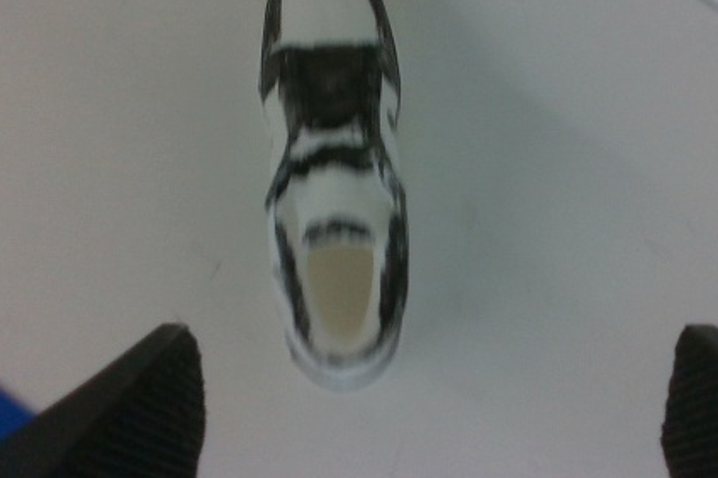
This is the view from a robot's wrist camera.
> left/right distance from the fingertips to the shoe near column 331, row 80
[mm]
30 millimetres to the left
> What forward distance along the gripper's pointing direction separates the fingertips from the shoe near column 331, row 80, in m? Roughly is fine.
0.16 metres
